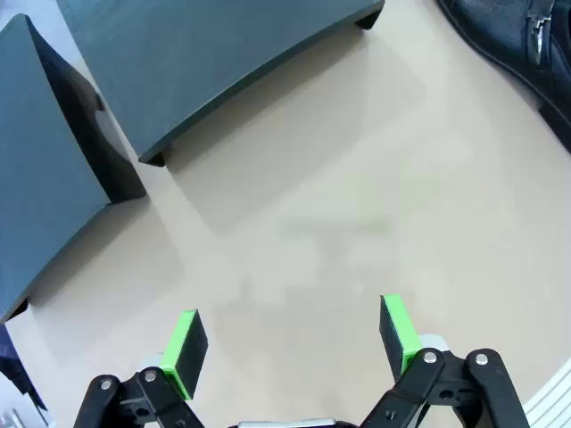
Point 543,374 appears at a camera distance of 20.1 cm.
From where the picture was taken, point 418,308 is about 22.9 cm away.
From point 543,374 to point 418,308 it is 15.3 cm.
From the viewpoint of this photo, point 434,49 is 24.6 cm away.
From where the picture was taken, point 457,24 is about 23.8 cm away.
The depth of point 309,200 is 25.0 cm.
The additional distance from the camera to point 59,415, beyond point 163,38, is 7.1 cm.
